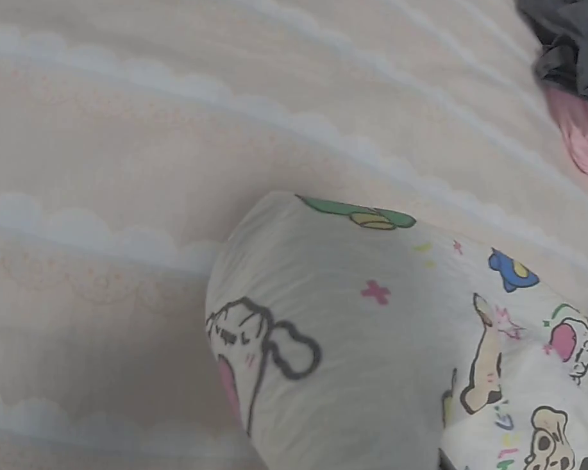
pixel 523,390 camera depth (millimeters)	112
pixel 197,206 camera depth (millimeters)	152
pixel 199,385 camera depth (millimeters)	134
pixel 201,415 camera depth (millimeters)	131
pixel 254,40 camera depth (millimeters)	181
